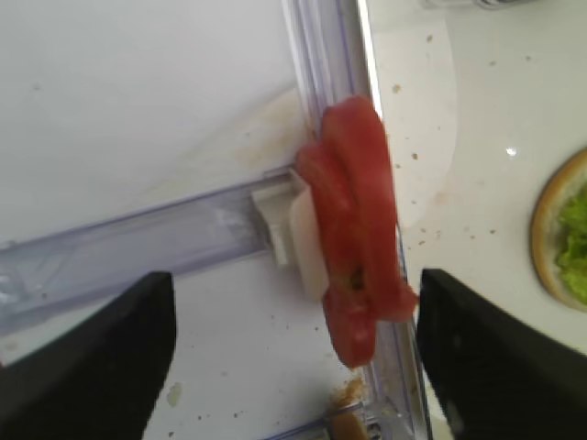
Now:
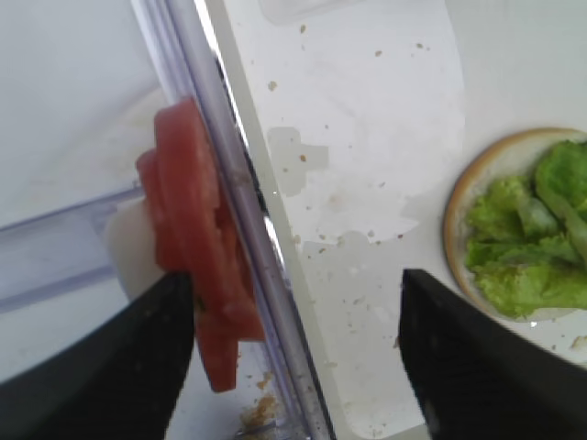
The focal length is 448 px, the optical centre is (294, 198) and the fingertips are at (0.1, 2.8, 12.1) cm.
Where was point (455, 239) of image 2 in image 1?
[545, 235]
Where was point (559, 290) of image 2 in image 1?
out of view
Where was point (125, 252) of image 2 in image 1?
[302, 236]
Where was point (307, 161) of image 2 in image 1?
[418, 159]
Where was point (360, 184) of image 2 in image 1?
[463, 182]
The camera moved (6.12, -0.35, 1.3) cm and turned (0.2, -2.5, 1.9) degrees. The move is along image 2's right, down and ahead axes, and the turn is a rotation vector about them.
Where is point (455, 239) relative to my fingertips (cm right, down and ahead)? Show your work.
In image 1: (545, 235)
Lens distortion: small
With the camera's turn undone = (545, 235) rotated by (-0.2, 2.5, -1.9) degrees = (573, 229)
Shift in x = 573 - 455 = 118 px
Pixels from centre = 573 - 294 = 279 px
Depth = (focal length · move right - pixels from centre · move ahead) / shift = (448 · 6.12 - 279 · 1.3) / 118 = (2741.76 - 362.7) / 118 = 2379.06 / 118 = 20.2 cm
Right of the camera = (x - centre x) · depth / focal length = (455 - 294) · 20.2 / 448 = 7.3 cm
Down from the camera = (y - centre y) · depth / focal length = (239 - 198) · 20.2 / 448 = 1.8 cm
Offset = (right, down, depth) - fingertips = (7.3, 1.8, 20.2) - (0.1, 2.8, 12.1) = (7.2, -1.0, 8.1) cm
Is that point where the fingertips would close? no
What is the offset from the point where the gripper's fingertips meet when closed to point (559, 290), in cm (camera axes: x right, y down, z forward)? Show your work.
In image 1: out of view, so can't triangulate
Depth by eye ≈ 20.6 cm
Right of the camera = (x - centre x) · depth / focal length = (559 - 294) · 20.6 / 448 = 12.2 cm
Down from the camera = (y - centre y) · depth / focal length = (290 - 198) · 20.6 / 448 = 4.2 cm
Offset = (right, down, depth) - fingertips = (12.2, 4.2, 20.6) - (0.1, 2.8, 12.1) = (12.1, 1.4, 8.5) cm
Is that point where the fingertips would close? no
